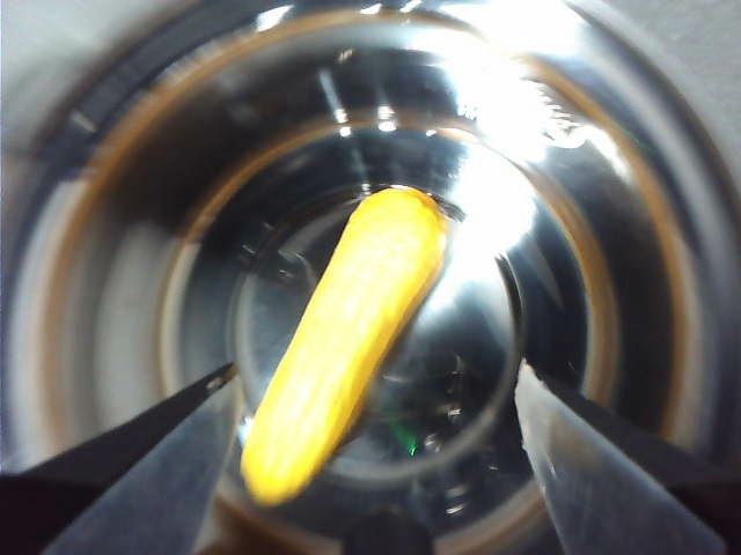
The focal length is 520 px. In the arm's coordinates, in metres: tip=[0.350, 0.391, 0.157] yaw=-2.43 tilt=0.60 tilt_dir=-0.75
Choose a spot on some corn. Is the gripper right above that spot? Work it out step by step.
Corn: at (382, 271)
Where the gripper would land: (392, 385)
Error right in the picture ≈ -0.003 m
Error up in the picture ≈ 0.041 m
Picture right, in the arm's axes = (cos(yaw), sin(yaw)) = (cos(-2.43), sin(-2.43)) = (-0.757, -0.653)
Picture up, in the arm's axes = (-sin(yaw), cos(yaw)) = (0.653, -0.757)
Move = error right · picture right + error up · picture up = -0.003 · (-0.757, -0.653) + 0.041 · (0.653, -0.757) = (0.029, -0.029) m
New position = tip + move = (0.350, 0.391) + (0.029, -0.029) = (0.379, 0.362) m
Distance to move = √(0.029² + (-0.029)²) = 0.041 m
Lined up (within 0.02 m)? 0.041 ≥ 0.02, so no
